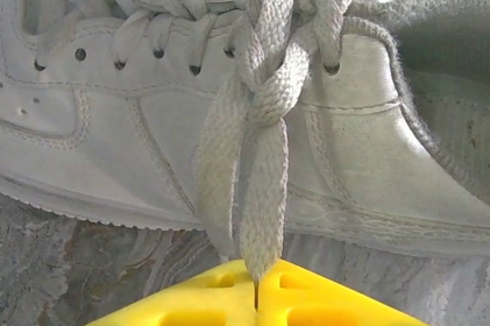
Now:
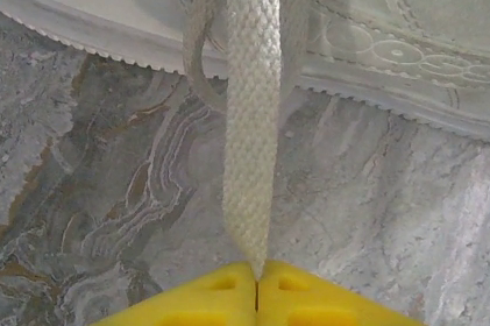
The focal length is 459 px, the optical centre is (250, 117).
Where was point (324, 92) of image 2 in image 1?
[288, 233]
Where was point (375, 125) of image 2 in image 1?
[333, 254]
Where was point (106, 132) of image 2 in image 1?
[99, 289]
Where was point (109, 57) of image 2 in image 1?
[99, 222]
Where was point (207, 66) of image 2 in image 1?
[188, 226]
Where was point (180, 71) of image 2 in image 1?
[163, 228]
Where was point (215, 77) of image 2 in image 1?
[194, 230]
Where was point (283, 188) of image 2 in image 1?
hidden
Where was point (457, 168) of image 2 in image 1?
[407, 283]
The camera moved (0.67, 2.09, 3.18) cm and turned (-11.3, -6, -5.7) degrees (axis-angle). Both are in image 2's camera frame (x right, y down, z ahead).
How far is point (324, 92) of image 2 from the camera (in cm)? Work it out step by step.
In image 1: (288, 233)
Lens distortion: small
With the camera's turn undone = (288, 233) rotated by (11.3, 6, 5.7) degrees = (328, 147)
Disparity in y = 147 − 92 = 55 px
Pixels from centre = 147 − 117 = 30 px
Depth = (focal length × move down − pixels from centre × move ahead) ÷ disparity = (459 × 2.09 − 30 × 3.18) ÷ 55 = (959.31 − 95.4) ÷ 55 = 863.91 ÷ 55 = 15.7 cm
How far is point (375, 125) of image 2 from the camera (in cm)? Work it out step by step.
In image 1: (333, 254)
Lens distortion: small
With the camera's turn undone = (333, 254) rotated by (11.3, 6, 5.7) degrees = (370, 171)
Disparity in y = 171 − 125 = 46 px
Pixels from centre = 171 − 117 = 54 px
Depth = (focal length × move down − pixels from centre × move ahead) ÷ disparity = (459 × 2.09 − 54 × 3.18) ÷ 46 = (959.31 − 171.72) ÷ 46 = 787.59 ÷ 46 = 17.1 cm
